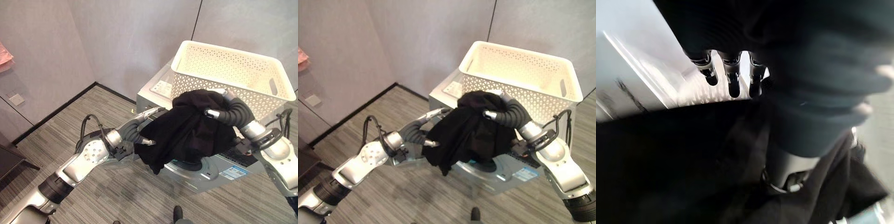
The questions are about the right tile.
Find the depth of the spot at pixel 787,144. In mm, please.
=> The depth is 74 mm.
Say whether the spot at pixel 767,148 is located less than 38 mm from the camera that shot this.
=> no
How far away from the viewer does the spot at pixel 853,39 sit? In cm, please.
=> 5 cm, roughly.
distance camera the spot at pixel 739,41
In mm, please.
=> Roughly 72 mm from the viewpoint.
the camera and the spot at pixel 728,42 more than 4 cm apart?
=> yes
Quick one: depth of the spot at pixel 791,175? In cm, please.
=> Depth: 9 cm.
